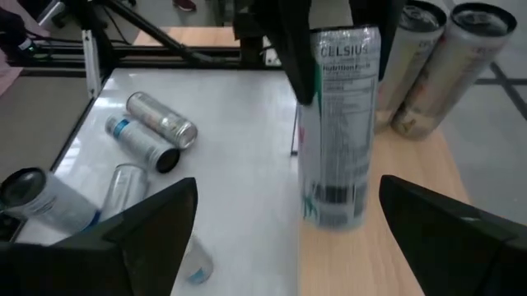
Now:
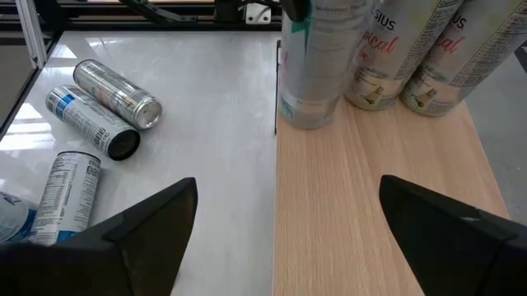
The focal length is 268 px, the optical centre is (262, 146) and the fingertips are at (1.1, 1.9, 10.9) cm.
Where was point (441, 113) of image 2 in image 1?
[422, 138]
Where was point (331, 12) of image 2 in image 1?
[338, 71]
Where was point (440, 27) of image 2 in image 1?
[414, 76]
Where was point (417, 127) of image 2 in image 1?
[405, 147]
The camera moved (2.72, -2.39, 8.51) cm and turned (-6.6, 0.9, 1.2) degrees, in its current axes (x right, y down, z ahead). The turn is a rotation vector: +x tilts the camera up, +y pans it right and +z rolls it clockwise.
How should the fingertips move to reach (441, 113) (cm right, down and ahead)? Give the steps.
Match in image 1: (422, 138)
Lens distortion: small
With the camera's turn undone = (422, 138) rotated by (6.6, -0.9, -1.2) degrees = (418, 104)
Disparity in x = 418 - 441 = -23 px
Pixels from centre = 418 - 262 = 156 px
Depth = (focal length × move right - pixels from centre × move ahead) / disparity = (268 × 2.72 - 156 × 8.51) / (-23) = (728.96 - 1327.56) / (-23) = -598.6 / (-23) = 26.0 cm
Right of the camera ≈ 17.6 cm
Down from the camera ≈ -3.2 cm
From the fingertips = (right, down, depth) - fingertips = (17.6, -3.2, 26.0) - (1.1, 1.9, 10.9) = (16.5, -5.1, 15.1) cm
Between the fingers? no
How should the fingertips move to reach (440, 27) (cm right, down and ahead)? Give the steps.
Match in image 1: (414, 76)
Lens distortion: small
With the camera's turn undone = (414, 76) rotated by (6.6, -0.9, -1.2) degrees = (412, 39)
Disparity in x = 412 - 440 = -28 px
Pixels from centre = 412 - 262 = 150 px
Depth = (focal length × move right - pixels from centre × move ahead) / disparity = (268 × 2.72 - 150 × 8.51) / (-28) = (728.96 - 1276.5) / (-28) = -547.54 / (-28) = 19.6 cm
Right of the camera ≈ 13.2 cm
Down from the camera ≈ -8.9 cm
From the fingertips = (right, down, depth) - fingertips = (13.2, -8.9, 19.6) - (1.1, 1.9, 10.9) = (12.1, -10.8, 8.7) cm
Between the fingers? no
